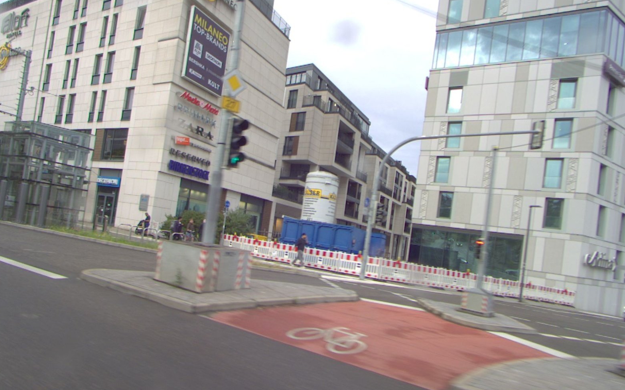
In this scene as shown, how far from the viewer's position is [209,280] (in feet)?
22.0

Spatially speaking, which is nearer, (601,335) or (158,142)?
(601,335)

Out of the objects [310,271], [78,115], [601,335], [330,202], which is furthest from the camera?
[78,115]

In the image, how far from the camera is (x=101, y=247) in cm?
1319

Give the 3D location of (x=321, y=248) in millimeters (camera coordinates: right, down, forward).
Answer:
(459, 2888, 21911)

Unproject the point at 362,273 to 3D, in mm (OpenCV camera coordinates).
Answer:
(2122, 3266, 16798)

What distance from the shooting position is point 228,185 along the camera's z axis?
34929 mm

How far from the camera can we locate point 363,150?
214 feet

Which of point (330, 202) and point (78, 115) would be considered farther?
point (78, 115)

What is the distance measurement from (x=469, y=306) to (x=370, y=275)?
30.8ft

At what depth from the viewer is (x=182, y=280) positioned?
6745 millimetres

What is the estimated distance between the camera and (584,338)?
10045mm

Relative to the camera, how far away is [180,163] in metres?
29.6

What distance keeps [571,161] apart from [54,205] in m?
33.4

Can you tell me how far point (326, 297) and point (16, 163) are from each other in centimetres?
1724

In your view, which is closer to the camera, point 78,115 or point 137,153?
point 137,153

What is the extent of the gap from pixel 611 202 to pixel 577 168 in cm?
460

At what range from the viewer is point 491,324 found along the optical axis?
8495mm

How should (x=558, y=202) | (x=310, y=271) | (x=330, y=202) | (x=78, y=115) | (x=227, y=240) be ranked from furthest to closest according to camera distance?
(x=78, y=115), (x=558, y=202), (x=330, y=202), (x=227, y=240), (x=310, y=271)

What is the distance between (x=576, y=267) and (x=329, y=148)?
2947cm

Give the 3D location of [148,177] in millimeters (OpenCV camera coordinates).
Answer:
(-12245, -1265, 28853)

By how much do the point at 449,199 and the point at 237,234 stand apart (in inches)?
737

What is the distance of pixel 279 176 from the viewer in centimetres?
5088
